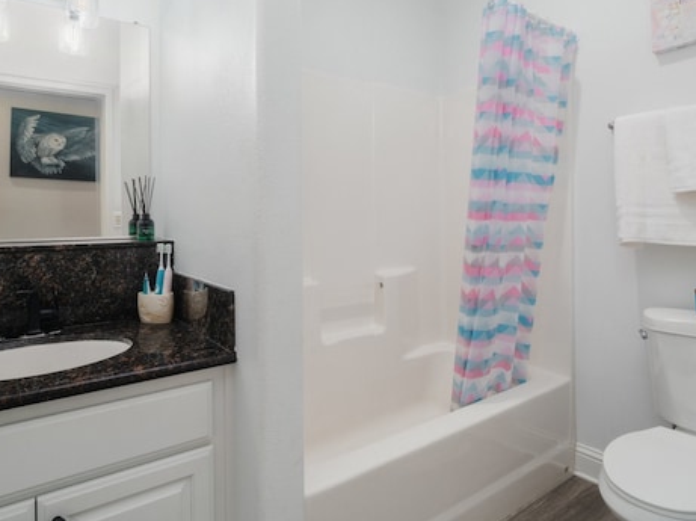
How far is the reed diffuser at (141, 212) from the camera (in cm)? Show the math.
Opposite edges: (139, 175), (139, 241)
Actual size ≈ 24.6 cm
Apparent size = 241 - 175 = 66 px
Focal length ≈ 450 px
Depth = focal length × actual size / apparent size = 450 × 24.6 / 66 = 167.7 cm
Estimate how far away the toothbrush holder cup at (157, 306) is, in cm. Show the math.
Opposite edges: (137, 308), (173, 308)
Actual size ≈ 12.2 cm
Apparent size = 173 - 137 = 36 px
Depth = focal length × actual size / apparent size = 450 × 12.2 / 36 = 152.5 cm
